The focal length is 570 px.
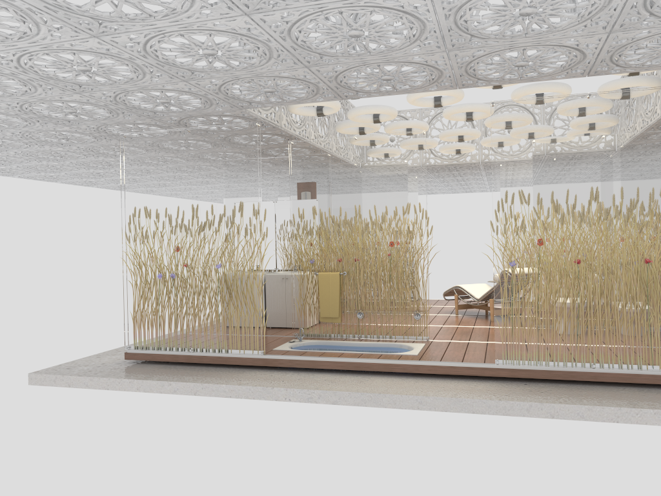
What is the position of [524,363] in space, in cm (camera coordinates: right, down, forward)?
(190, 113, 560)

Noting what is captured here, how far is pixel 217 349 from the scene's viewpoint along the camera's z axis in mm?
6551

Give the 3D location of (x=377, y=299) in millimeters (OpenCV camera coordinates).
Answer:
(603, 661, 7281)

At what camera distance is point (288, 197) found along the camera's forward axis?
8941 mm

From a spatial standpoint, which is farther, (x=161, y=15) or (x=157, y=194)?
(x=157, y=194)

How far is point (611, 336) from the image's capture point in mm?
5366

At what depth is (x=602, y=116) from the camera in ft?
17.6

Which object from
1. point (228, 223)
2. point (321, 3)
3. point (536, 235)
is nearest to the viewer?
point (321, 3)

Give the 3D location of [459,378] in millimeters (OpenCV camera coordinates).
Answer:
(1318, 1331, 5860)

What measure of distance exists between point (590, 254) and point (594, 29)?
2099mm

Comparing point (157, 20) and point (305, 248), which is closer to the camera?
point (157, 20)

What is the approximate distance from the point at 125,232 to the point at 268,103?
2346 millimetres

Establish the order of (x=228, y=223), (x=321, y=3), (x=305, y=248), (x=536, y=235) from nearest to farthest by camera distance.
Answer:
1. (x=321, y=3)
2. (x=536, y=235)
3. (x=228, y=223)
4. (x=305, y=248)

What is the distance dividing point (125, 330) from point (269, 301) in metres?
2.22

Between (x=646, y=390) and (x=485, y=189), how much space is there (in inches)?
518

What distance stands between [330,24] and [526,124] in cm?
245

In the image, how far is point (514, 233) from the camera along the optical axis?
18.4 ft

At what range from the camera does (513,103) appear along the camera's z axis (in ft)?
18.3

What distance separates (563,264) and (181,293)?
4170mm

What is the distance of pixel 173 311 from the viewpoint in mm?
6710

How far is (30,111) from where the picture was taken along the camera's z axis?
6440 mm

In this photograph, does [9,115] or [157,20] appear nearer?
[157,20]

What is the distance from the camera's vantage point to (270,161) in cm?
902
